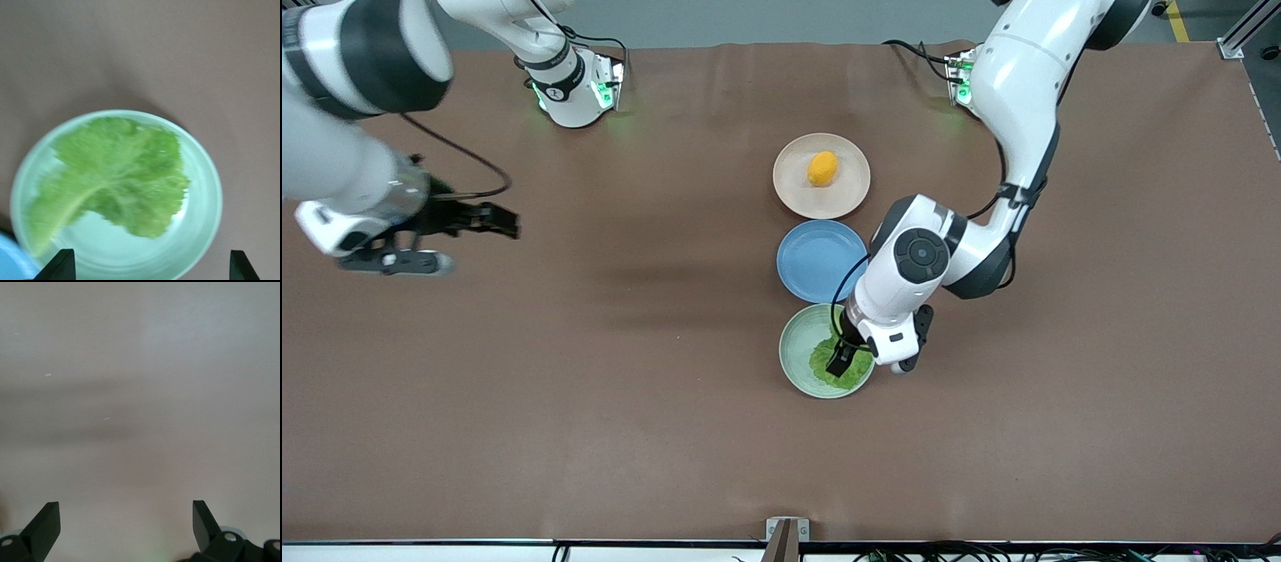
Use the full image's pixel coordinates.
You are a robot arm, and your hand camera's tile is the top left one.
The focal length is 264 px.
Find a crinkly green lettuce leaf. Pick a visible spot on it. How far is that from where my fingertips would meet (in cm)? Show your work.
Where the fingertips would meet: pixel (152, 264), depth ≈ 16.4 cm
Crinkly green lettuce leaf: pixel (115, 180), depth ≈ 25.3 cm
Forward = object depth - fingertip depth = 25.3 - 16.4 = 8.9 cm
Right of the fingertips ≈ -4.1 cm
Down from the fingertips ≈ -4.8 cm
Straight-line distance = sqrt(forward^2 + right^2 + down^2) = sqrt(8.9^2 + (-4.1)^2 + (-4.8)^2) = 10.9 cm
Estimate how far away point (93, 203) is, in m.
0.262
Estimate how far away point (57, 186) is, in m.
0.247
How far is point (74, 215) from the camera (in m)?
0.264
